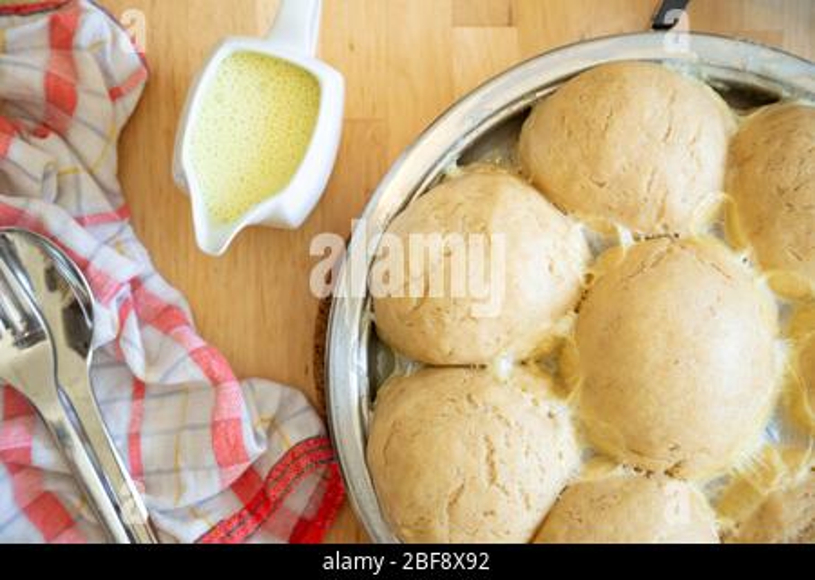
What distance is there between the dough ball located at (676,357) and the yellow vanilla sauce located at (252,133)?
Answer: about 23.6 centimetres
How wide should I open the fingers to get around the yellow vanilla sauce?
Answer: about 5.5 centimetres
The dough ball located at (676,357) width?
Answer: about 8.4 centimetres
